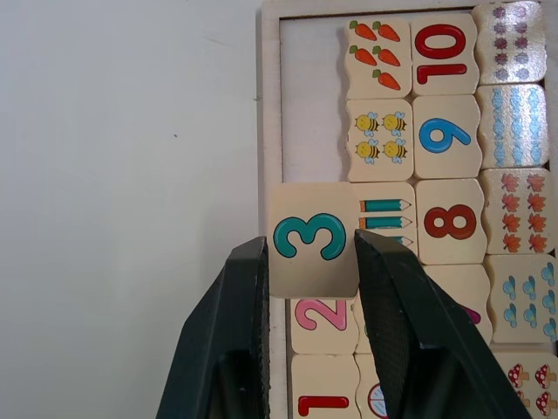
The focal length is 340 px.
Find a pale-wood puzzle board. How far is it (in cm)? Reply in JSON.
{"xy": [310, 93], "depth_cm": 15.2}
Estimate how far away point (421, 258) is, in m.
0.14
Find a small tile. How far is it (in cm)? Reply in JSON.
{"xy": [448, 153], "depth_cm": 14.3}
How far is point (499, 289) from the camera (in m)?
0.14
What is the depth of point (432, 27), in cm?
14.6
